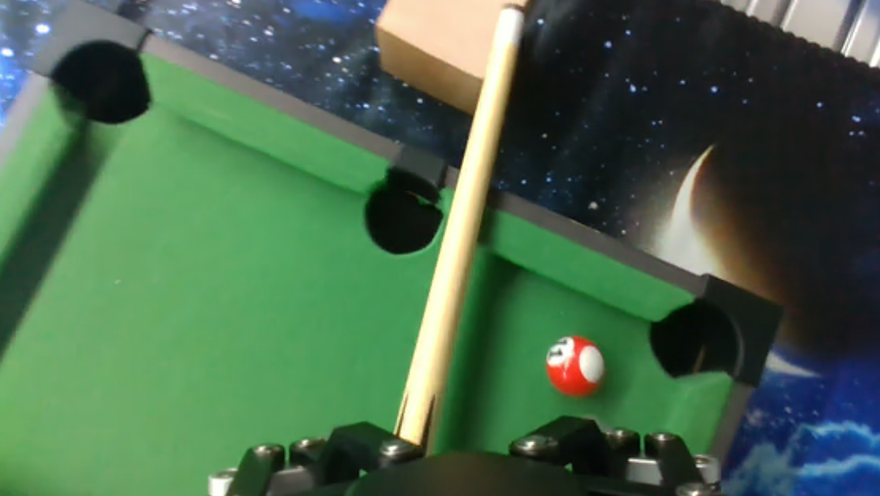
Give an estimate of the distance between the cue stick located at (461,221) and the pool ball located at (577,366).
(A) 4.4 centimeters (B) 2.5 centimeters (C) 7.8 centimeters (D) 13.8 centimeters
C
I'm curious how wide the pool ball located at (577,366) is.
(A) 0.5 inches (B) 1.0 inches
B
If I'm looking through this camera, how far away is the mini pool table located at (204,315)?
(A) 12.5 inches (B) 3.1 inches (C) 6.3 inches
A
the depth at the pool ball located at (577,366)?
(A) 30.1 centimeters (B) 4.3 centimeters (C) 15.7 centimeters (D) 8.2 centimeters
A
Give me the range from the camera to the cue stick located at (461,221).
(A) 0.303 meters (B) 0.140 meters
A
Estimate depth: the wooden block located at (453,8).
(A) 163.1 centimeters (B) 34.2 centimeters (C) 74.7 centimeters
B
